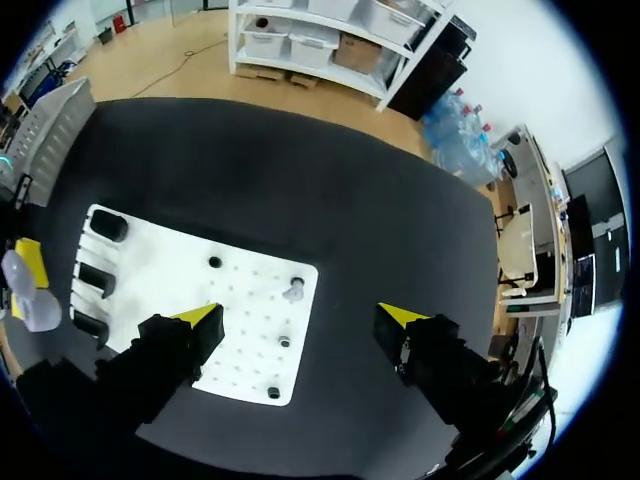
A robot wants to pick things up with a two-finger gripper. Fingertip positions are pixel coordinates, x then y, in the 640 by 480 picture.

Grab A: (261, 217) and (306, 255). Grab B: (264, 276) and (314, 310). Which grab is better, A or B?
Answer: B

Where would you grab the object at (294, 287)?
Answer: [[277, 279], [305, 304]]

